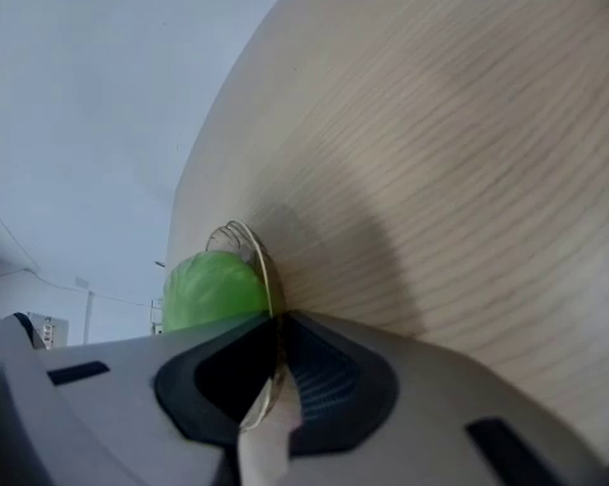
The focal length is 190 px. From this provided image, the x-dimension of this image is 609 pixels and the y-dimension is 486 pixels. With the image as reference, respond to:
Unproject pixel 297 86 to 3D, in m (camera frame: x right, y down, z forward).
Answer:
(-0.002, -0.144, 0.143)

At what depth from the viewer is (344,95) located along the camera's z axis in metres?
0.10

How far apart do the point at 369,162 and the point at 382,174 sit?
1.0cm

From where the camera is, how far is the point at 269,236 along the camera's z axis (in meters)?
0.14

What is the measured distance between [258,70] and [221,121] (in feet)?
0.47

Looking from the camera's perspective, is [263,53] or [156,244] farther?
[156,244]

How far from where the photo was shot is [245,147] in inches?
8.03

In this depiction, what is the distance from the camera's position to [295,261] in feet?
0.38

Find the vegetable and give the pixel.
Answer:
(204,289)

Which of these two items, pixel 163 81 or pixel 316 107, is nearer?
pixel 316 107

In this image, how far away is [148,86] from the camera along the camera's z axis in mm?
359

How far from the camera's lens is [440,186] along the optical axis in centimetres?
6.5

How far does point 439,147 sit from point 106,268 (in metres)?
2.22

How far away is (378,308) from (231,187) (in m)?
0.20

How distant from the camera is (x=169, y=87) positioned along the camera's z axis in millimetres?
395

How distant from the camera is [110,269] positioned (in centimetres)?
126.5

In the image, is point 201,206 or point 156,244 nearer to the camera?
point 201,206

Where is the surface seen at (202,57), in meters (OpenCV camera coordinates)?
(-0.283, -0.544, 0.357)
